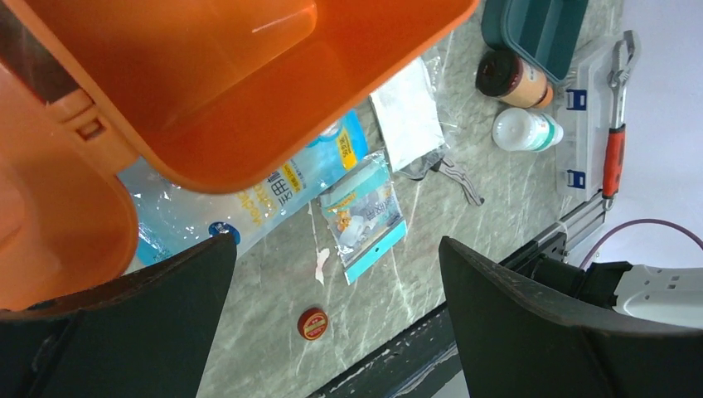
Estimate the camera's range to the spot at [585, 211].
About 640 mm
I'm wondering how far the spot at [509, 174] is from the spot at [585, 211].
About 299 mm
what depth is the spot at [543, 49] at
About 432 mm
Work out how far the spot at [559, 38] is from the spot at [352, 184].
About 349 mm
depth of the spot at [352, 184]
About 280 mm
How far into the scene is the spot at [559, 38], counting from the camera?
About 433 mm
